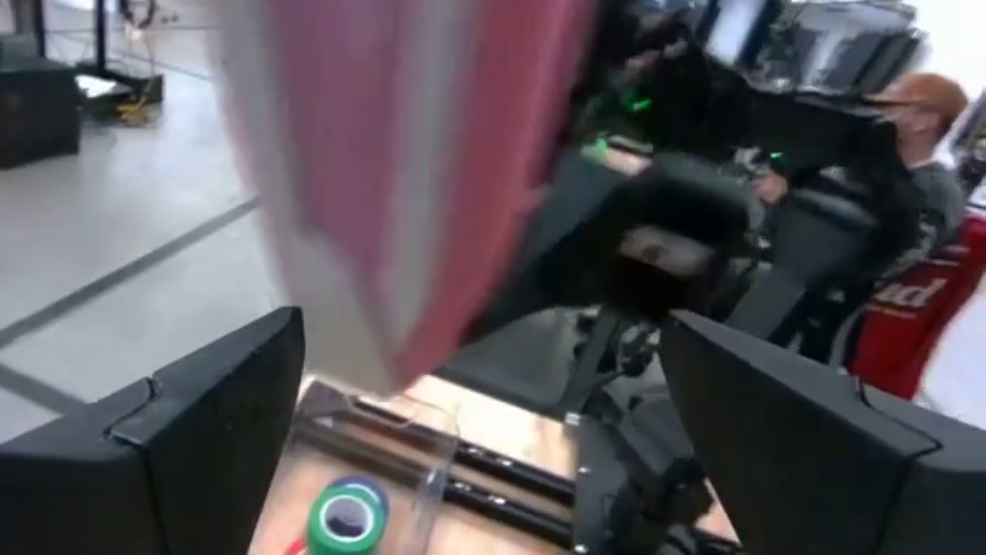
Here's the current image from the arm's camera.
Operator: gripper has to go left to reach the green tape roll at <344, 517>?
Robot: Yep.
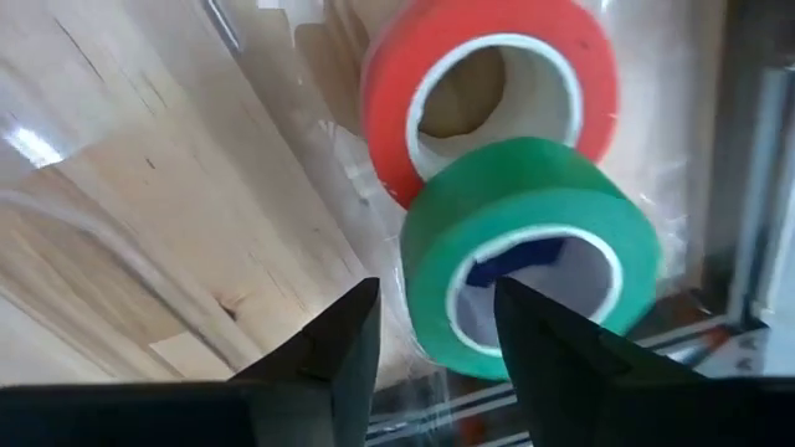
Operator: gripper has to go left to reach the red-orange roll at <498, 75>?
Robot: Nope.
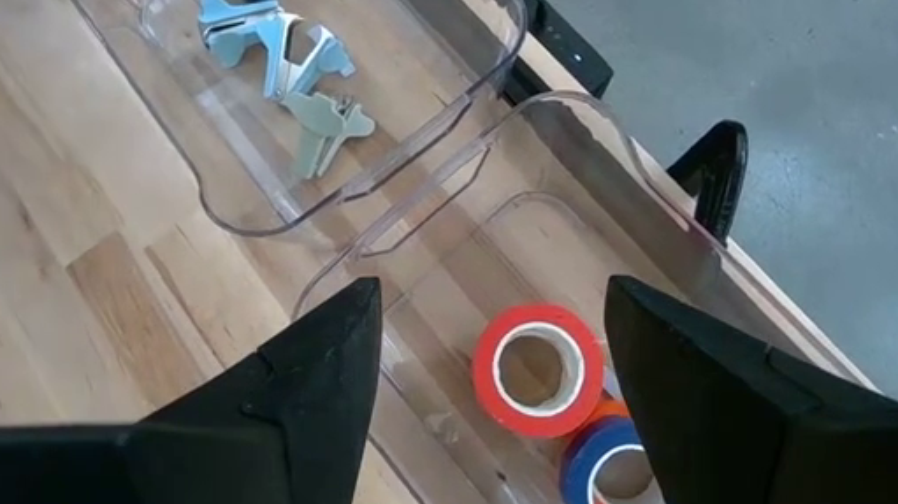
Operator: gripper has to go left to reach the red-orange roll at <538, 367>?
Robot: Nope.
